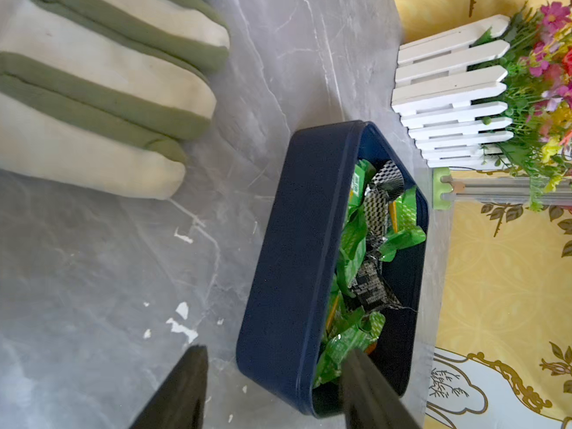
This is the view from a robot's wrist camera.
Checking alignment with the dark blue plastic storage box at <297, 224>: does the arm go left or right?
Answer:
right
Approach-axis distance from fingertips to the dark blue plastic storage box at <297, 224>, please. [inches] A rough figure will do. Digits only.
Answer:
4
